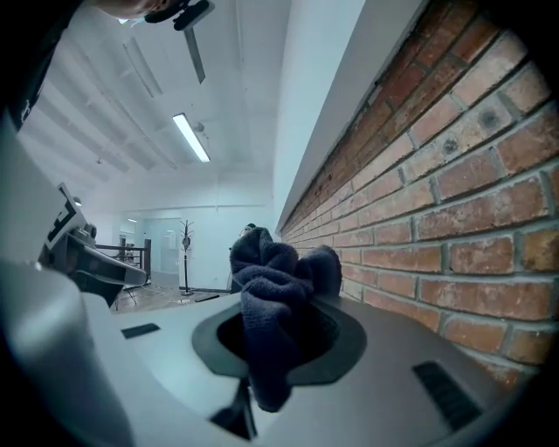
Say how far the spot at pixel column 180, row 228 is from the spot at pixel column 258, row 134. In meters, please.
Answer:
3.00 m.
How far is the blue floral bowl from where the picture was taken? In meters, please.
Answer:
Blue floral bowl not visible.
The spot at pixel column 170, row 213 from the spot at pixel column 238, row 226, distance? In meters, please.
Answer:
2.13 m.
